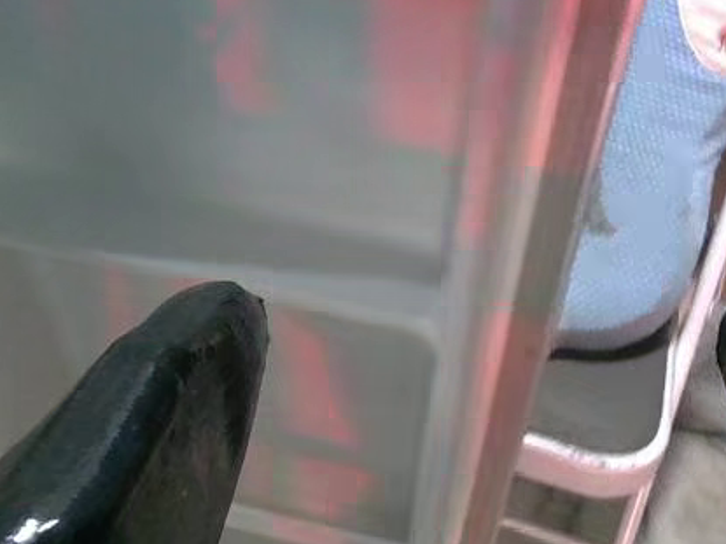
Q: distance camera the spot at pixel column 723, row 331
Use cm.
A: 9.9 cm
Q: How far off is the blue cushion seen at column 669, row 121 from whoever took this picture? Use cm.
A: 60.9 cm
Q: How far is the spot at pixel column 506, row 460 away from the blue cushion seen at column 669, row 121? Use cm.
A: 35.5 cm
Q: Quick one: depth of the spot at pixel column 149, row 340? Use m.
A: 0.079 m
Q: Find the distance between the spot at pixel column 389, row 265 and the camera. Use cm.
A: 38.2 cm
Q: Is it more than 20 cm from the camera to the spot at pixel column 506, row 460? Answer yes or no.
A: yes
